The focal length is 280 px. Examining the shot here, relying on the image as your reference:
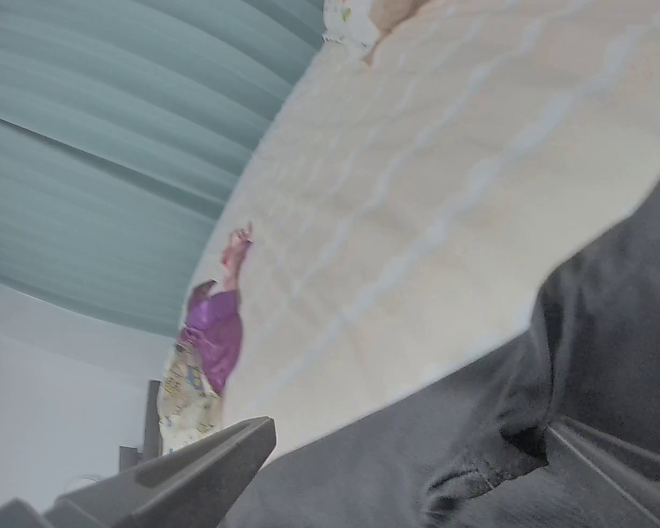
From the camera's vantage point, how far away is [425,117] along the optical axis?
203 millimetres

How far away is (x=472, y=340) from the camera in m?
0.12

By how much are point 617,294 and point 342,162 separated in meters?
0.28

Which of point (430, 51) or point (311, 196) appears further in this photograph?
point (311, 196)

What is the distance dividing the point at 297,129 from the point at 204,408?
54.7 cm

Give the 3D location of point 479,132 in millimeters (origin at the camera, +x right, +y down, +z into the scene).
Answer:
(90, -85, 150)

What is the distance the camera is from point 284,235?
15.11 inches

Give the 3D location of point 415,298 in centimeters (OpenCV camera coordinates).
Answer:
(4.9, 2.0, 15.5)

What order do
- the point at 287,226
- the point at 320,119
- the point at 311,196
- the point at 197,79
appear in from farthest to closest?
the point at 197,79 > the point at 320,119 > the point at 287,226 > the point at 311,196

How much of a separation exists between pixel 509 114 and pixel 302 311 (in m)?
0.24

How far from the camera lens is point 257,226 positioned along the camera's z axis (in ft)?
1.80

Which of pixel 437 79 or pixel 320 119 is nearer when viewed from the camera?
pixel 437 79

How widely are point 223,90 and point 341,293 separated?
1.44 metres

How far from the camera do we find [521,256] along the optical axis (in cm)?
10.7

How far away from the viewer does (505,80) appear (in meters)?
0.14

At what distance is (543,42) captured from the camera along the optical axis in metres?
0.12

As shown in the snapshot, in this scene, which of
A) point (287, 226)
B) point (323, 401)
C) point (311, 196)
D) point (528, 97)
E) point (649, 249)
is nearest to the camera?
point (649, 249)

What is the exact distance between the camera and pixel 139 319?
2.28m

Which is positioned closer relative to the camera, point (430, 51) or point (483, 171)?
point (483, 171)

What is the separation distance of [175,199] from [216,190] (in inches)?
10.36

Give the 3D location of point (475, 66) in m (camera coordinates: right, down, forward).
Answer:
(0.105, -0.158, 0.171)

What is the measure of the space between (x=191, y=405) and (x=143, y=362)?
2.51 meters

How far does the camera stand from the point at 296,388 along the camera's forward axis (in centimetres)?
24.2
